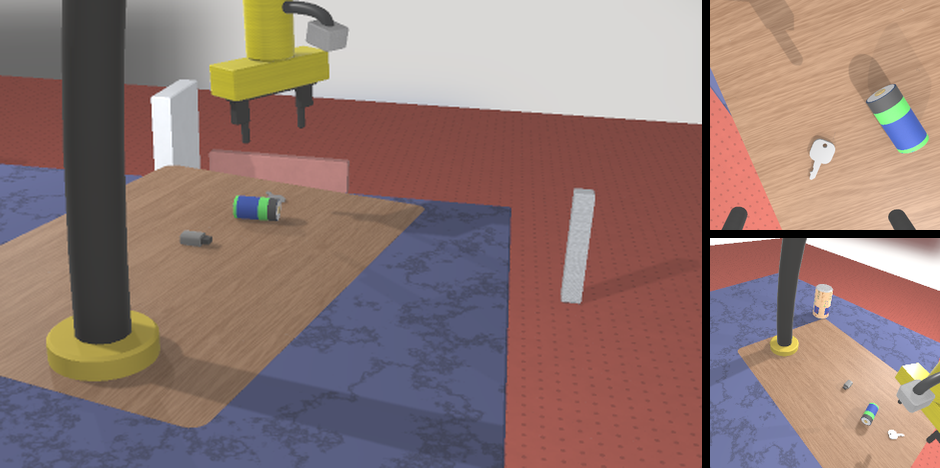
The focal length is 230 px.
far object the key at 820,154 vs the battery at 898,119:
the key
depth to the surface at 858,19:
18.5 centimetres
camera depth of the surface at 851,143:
20.5 centimetres
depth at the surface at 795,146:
20.3 centimetres
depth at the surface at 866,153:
20.7 centimetres
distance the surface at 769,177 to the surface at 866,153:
9.0 centimetres
